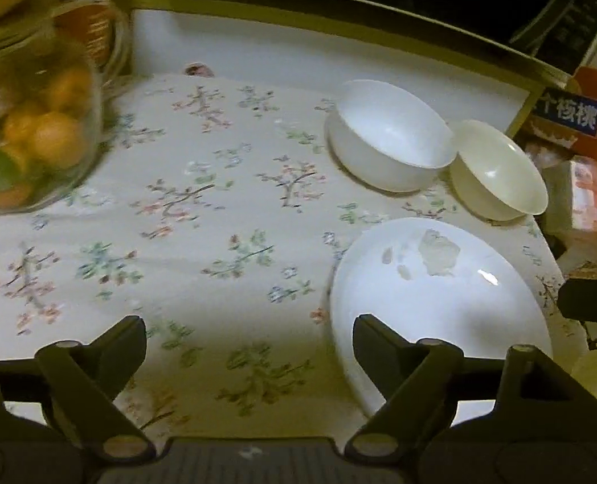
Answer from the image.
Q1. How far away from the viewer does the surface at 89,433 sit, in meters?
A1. 0.059 meters

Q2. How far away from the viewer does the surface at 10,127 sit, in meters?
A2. 0.217 meters

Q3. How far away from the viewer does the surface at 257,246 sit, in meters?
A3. 0.283 meters

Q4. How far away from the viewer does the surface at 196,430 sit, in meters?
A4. 0.201 meters

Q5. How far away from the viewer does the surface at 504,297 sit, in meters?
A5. 0.302 meters

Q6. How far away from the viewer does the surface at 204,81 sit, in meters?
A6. 0.371 meters

